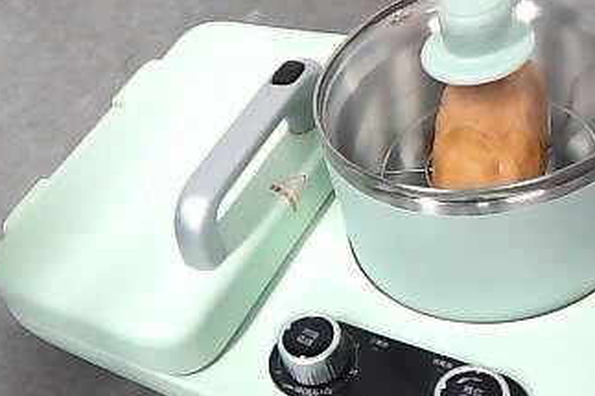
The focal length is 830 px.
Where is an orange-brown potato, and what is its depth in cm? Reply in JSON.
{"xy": [490, 124], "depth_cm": 37.6}
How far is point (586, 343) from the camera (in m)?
0.389
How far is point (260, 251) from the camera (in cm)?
45.1
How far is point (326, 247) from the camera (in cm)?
47.1
